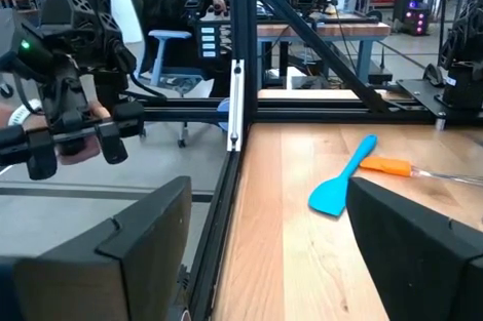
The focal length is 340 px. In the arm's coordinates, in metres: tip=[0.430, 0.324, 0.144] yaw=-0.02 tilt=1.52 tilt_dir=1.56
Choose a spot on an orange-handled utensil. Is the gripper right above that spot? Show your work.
Orange-handled utensil: pixel (397, 166)
Going straight down, the gripper lands: below the picture
Error right in the picture ≈ 0.172 m
Error up in the picture ≈ 0.270 m
Picture right, in the arm's axes = (cos(yaw), sin(yaw)) = (cos(-0.02), sin(-0.02)) = (1.000, -0.020)
Picture up, in the arm's axes = (-sin(yaw), cos(yaw)) = (0.020, 1.000)
Move = error right × picture right + error up × picture up = 0.172 × (1.000, -0.020) + 0.270 × (0.020, 1.000) = (0.177, 0.267) m
Goal = tip + move = (0.430, 0.324) + (0.177, 0.267) = (0.607, 0.591) m
Distance to move = √(0.177² + 0.267²) = 0.320 m
Lined up (within 0.02 m)? 0.320 ≥ 0.02, so no
